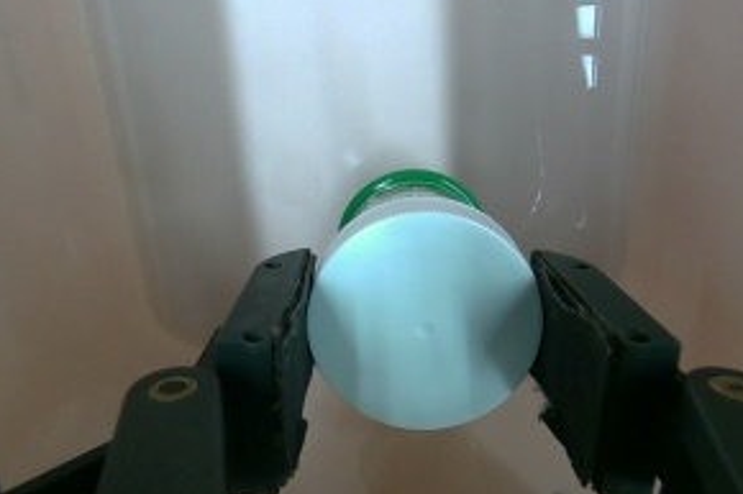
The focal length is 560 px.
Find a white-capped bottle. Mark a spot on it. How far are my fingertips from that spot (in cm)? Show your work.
Where the fingertips would meet: at (417, 290), depth ≈ 11.2 cm
White-capped bottle: at (421, 318), depth ≈ 8.6 cm
Forward = object depth − fingertip depth = 8.6 − 11.2 = -2.6 cm
Right of the fingertips ≈ -0.1 cm
Down from the fingertips ≈ 0.3 cm
Total distance = √(forward² + right² + down²) = √((-2.6)² + (-0.1)² + 0.3²) = 2.6 cm
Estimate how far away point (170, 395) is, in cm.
6.7
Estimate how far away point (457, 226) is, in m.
0.083
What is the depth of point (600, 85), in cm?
15.2
